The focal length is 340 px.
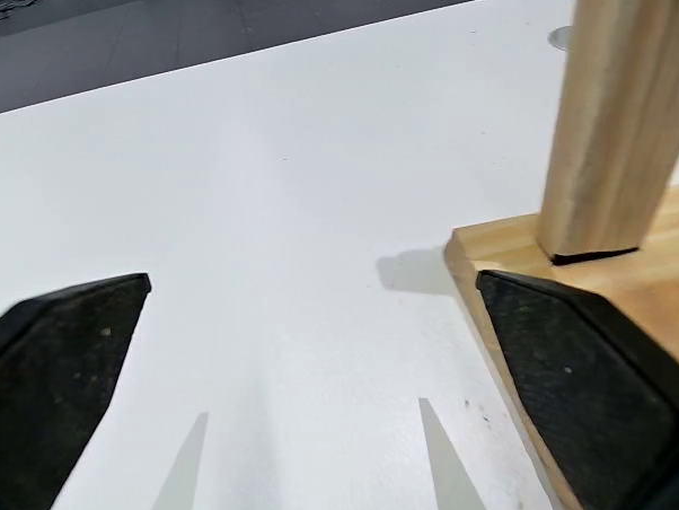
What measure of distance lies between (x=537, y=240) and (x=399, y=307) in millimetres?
80

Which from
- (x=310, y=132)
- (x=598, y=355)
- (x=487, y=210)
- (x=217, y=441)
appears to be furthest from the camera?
(x=310, y=132)

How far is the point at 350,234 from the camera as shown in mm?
206

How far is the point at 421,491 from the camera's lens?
0.384ft

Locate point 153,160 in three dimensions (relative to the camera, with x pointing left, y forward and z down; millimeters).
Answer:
(153, 285, -77)

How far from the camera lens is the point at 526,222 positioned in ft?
0.615

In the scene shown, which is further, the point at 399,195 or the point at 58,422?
the point at 399,195

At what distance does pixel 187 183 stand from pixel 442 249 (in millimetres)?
191

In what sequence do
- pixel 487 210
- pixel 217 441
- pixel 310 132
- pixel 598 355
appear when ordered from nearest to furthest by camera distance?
pixel 598 355
pixel 217 441
pixel 487 210
pixel 310 132

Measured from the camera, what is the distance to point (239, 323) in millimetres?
173

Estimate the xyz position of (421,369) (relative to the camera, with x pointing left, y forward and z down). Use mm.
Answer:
(-36, 146, 50)

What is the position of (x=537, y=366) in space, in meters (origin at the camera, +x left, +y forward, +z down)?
(-0.042, 0.072, 0.024)

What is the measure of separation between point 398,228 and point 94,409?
166 mm

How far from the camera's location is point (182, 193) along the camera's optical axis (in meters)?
0.252

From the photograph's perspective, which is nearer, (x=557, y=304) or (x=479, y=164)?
(x=557, y=304)

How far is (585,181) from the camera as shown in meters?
0.141

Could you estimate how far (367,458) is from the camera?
12.5 cm

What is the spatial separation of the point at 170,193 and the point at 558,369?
26.0 cm

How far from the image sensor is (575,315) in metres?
0.062

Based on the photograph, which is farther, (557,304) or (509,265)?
(509,265)

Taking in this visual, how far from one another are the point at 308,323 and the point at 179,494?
0.085m

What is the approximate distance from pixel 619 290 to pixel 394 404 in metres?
0.114

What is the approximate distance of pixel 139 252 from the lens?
0.709 feet
